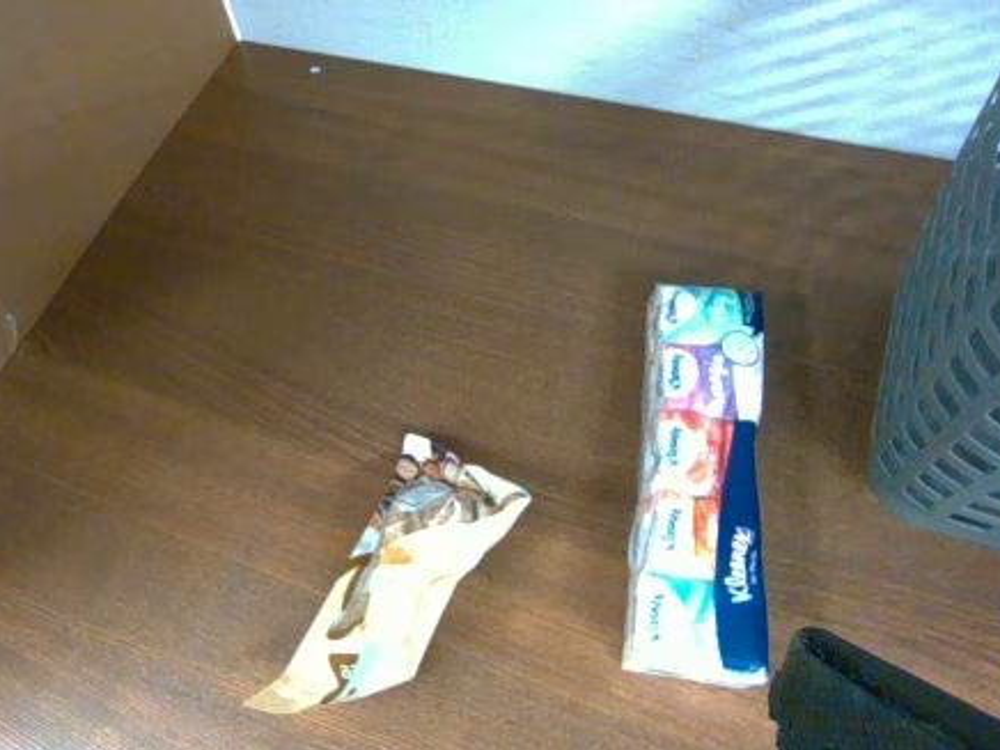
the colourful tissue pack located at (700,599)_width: 6.8 centimeters
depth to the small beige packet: 48.0 centimeters
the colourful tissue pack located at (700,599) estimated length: 26.2 centimeters
